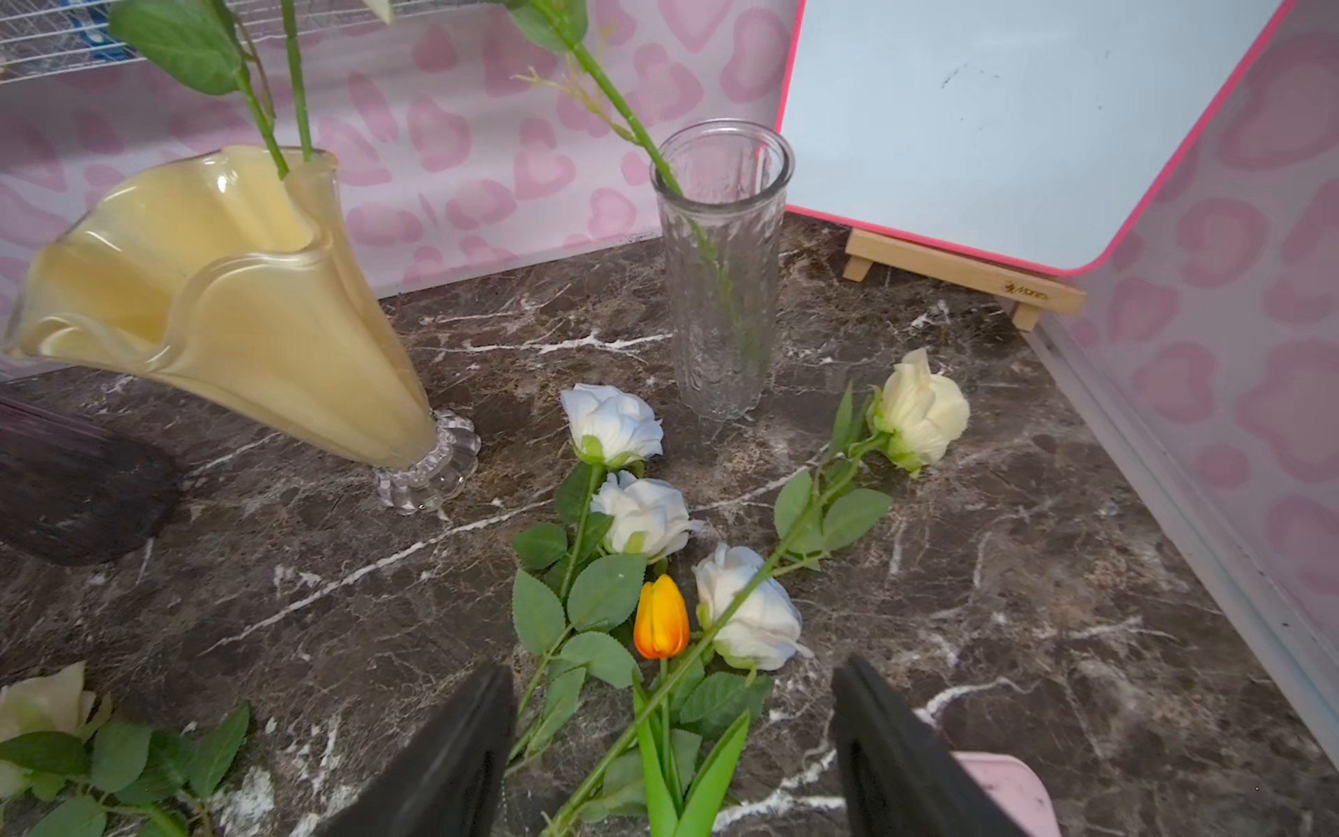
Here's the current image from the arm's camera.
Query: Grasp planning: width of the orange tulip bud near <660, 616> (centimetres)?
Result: It measures about 3.2 centimetres.
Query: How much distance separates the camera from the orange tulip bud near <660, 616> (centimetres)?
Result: Estimated at 28.9 centimetres.
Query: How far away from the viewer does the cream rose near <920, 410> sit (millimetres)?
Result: I'd estimate 326 millimetres.
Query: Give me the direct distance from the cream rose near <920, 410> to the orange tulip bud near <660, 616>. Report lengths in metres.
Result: I'd say 0.219 metres.
